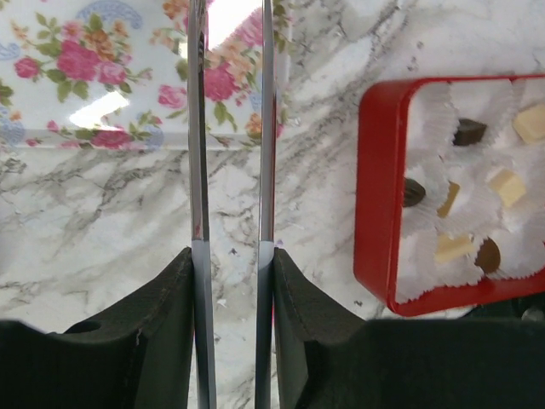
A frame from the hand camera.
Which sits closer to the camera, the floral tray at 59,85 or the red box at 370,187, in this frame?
the floral tray
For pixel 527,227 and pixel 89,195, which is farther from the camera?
pixel 527,227
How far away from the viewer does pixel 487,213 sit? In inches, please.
13.4 in
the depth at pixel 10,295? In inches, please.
10.2 in
